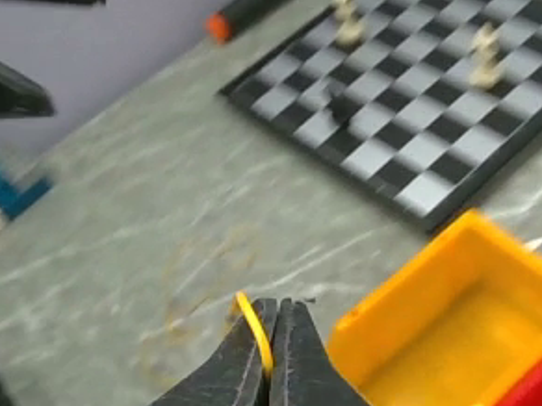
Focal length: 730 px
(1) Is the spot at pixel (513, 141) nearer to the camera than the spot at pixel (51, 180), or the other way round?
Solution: the spot at pixel (513, 141)
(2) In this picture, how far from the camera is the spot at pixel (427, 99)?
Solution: around 72.1 centimeters
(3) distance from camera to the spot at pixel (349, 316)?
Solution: around 52.4 centimeters
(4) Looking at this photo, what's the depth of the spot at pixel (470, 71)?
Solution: around 72.9 centimeters
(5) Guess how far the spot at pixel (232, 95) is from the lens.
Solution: around 81.0 centimeters
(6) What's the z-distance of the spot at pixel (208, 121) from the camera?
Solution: around 82.3 centimeters
